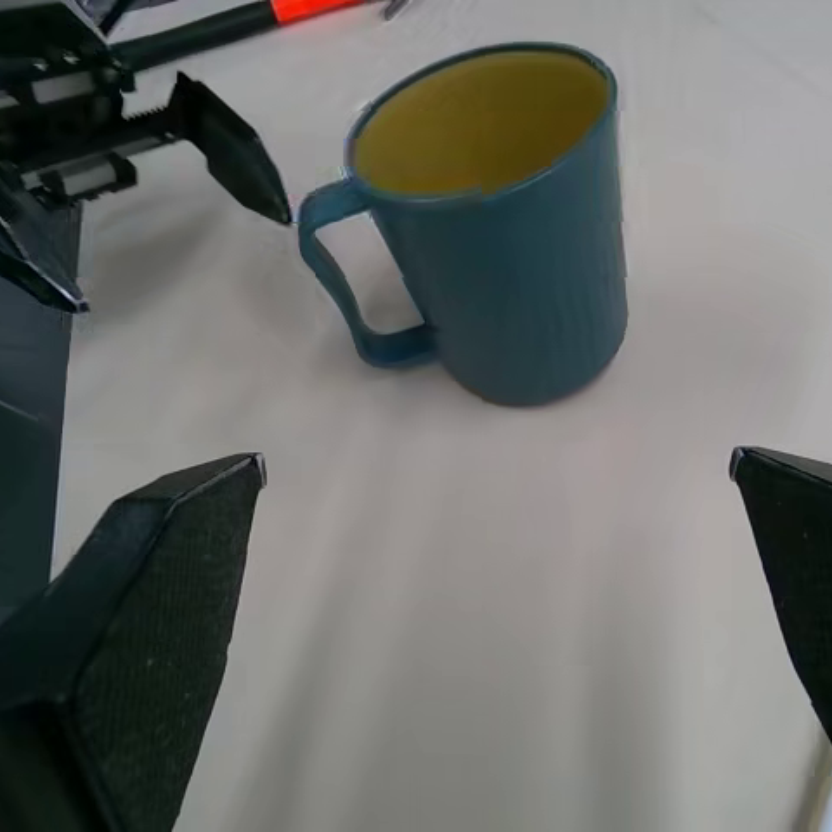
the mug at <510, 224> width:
10.0 centimeters
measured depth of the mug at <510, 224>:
18.6 centimeters
